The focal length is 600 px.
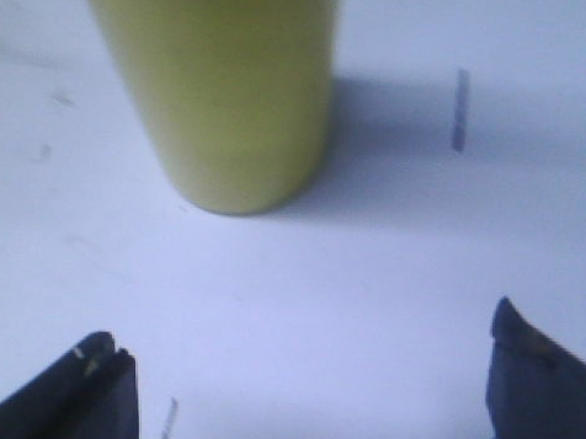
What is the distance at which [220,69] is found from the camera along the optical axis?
0.144 meters

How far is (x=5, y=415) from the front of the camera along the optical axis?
3.31 inches

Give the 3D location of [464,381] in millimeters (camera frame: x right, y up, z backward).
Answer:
(56, -53, -200)

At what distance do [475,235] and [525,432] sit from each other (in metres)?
0.127

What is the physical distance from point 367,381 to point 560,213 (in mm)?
95

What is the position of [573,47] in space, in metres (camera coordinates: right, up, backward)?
(0.116, 0.072, -0.252)

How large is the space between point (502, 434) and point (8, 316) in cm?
16.8

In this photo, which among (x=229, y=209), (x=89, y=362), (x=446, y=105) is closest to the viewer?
(x=89, y=362)

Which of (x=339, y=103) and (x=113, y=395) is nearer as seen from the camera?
(x=113, y=395)

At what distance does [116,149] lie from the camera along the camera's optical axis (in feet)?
0.772

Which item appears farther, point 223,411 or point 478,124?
point 478,124

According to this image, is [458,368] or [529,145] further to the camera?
[529,145]

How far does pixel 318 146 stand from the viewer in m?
0.215

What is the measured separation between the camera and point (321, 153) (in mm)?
224

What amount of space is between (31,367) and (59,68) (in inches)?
4.77

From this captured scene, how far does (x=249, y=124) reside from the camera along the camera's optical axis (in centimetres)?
17.0

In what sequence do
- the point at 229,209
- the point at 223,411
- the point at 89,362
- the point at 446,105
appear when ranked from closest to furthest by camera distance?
the point at 89,362, the point at 223,411, the point at 229,209, the point at 446,105

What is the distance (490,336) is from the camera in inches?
8.10

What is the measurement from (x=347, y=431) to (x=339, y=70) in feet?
0.458

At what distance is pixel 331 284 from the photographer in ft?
0.699

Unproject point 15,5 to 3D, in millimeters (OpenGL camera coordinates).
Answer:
(-120, 93, -264)

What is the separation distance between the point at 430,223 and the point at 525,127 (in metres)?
0.057

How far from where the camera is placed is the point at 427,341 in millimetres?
205
